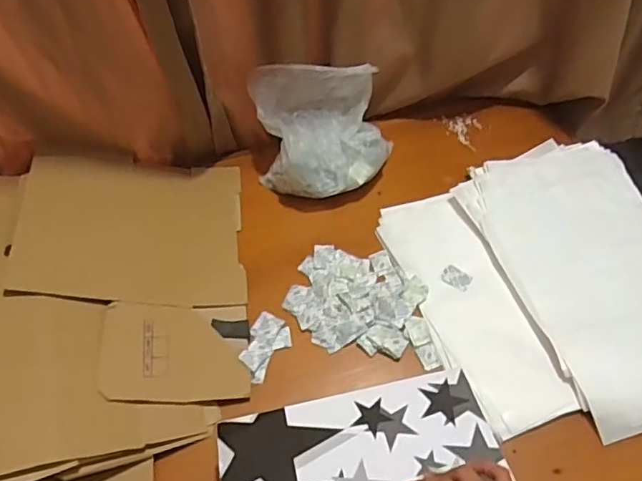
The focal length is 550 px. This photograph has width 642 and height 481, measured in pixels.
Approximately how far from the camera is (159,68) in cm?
76.8

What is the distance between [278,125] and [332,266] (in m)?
0.228

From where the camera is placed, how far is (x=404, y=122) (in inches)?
39.48

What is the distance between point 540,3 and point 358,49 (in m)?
0.284

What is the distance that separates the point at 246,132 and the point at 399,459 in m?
0.601

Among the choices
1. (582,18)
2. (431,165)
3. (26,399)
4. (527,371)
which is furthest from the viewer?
(431,165)

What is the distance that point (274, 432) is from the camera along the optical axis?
1.938 feet

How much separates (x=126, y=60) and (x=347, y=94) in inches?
13.84

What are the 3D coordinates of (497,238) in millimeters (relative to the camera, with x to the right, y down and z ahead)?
(261, -3, 815)

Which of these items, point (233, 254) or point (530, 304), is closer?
point (530, 304)

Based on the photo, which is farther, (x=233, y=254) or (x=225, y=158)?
(x=225, y=158)

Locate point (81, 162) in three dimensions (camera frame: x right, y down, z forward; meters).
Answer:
(-0.372, -0.121, 0.852)

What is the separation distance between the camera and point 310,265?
822 mm

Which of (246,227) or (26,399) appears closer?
(26,399)

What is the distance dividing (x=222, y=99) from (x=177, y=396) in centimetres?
46.1

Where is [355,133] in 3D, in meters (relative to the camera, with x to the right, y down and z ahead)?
(0.055, -0.170, 0.876)

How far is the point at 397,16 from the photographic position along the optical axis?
2.730ft

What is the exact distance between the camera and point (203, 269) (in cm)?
80.9

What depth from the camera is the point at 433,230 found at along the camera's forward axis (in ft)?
2.769

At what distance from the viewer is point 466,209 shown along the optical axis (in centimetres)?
84.5

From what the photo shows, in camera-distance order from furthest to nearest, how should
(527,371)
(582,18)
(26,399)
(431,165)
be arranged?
(431,165)
(582,18)
(527,371)
(26,399)

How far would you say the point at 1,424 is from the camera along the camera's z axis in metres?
0.624

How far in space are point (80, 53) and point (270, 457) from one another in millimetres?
553
